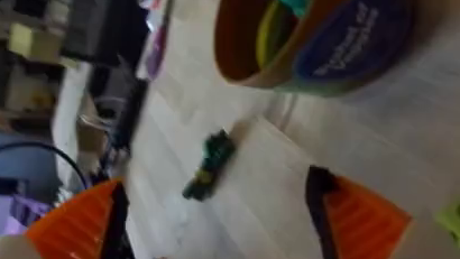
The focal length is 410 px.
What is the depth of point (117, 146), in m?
0.852
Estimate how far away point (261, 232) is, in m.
0.413
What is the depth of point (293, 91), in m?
0.324
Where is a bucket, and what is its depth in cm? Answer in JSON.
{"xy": [345, 42], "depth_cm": 27.9}
